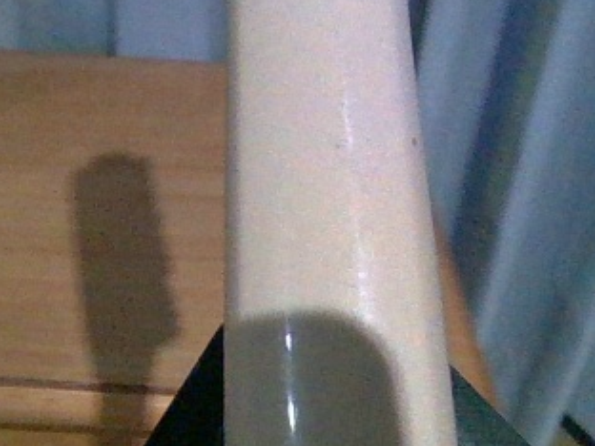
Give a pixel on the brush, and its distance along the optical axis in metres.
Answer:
(321, 96), 0.083 metres

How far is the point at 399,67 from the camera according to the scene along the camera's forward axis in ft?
0.29

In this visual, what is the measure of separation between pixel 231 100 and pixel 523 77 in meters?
0.64

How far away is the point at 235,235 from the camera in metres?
0.08

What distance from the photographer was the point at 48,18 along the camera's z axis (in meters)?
0.69

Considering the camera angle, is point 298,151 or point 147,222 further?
point 147,222

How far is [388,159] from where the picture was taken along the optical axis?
8.2cm

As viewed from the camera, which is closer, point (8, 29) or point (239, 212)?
point (239, 212)

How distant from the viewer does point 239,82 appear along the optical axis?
0.09 m

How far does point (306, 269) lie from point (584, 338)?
81.5cm

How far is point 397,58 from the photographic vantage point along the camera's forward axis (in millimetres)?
89

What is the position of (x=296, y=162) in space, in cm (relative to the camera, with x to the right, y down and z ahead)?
(0.0, -0.6, 8.0)

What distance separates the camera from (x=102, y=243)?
484mm

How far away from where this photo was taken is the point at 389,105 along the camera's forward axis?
8.5 cm

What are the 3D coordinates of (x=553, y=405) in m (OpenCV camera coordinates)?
(0.288, 0.205, 0.885)

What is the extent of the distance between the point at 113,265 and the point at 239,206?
1.320 feet

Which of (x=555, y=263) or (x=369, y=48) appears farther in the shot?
(x=555, y=263)

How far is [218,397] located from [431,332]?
2.4 cm
